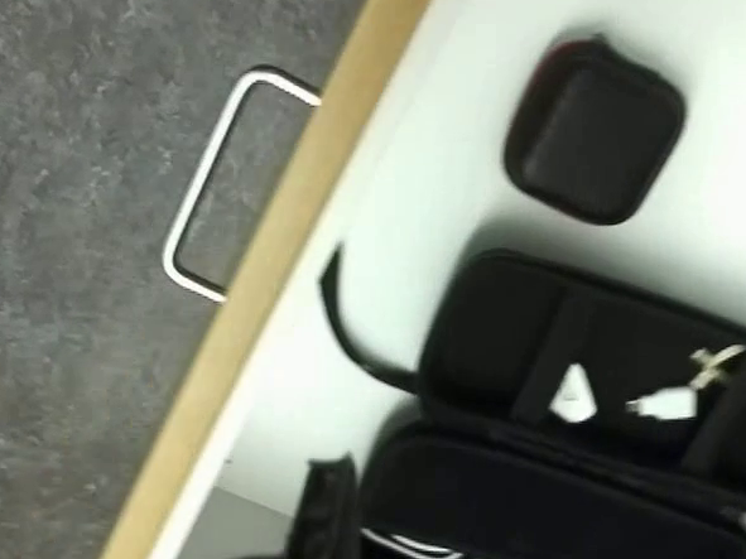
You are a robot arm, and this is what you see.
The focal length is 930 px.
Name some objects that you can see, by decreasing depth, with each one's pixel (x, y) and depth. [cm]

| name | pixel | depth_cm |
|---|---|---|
| white triangular plastic piece | [573, 400] | 49.8 |
| black tape strip | [391, 376] | 49.7 |

